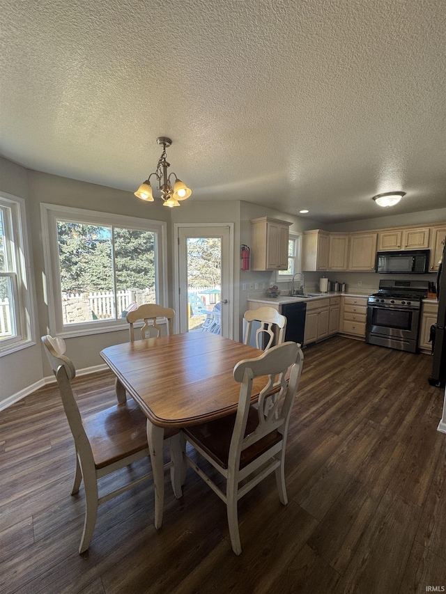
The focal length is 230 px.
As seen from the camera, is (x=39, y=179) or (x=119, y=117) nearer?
(x=119, y=117)

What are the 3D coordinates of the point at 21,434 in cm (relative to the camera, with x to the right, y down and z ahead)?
(-173, 118, 202)

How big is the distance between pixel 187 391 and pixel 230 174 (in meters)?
2.45

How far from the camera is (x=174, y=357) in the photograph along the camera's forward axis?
1.79 meters

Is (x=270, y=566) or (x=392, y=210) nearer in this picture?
(x=270, y=566)

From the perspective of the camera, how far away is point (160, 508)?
129 centimetres

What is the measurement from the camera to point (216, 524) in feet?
4.33

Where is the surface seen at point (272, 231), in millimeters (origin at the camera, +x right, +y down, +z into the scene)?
(820, -1078, 3857)

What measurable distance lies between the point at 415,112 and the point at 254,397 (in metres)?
2.18

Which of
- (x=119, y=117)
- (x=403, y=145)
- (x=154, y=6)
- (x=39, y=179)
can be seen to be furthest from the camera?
(x=39, y=179)

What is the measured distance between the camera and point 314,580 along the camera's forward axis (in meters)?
1.08

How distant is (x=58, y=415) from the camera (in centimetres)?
229

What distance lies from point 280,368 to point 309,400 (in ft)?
5.94

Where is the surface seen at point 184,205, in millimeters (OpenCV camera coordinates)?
(-613, -1458, 3715)

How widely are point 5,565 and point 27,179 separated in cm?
322

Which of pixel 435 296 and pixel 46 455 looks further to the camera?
pixel 435 296

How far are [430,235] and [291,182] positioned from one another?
2984 mm

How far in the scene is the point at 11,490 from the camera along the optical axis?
1.52 meters

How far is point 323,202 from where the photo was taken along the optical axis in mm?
3904

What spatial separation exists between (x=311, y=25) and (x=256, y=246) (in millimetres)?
2903

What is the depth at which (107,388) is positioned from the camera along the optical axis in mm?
2779

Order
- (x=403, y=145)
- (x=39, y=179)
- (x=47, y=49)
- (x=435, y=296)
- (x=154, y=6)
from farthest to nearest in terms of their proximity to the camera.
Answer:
(x=435, y=296)
(x=39, y=179)
(x=403, y=145)
(x=47, y=49)
(x=154, y=6)

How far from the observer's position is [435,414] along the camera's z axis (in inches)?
91.7
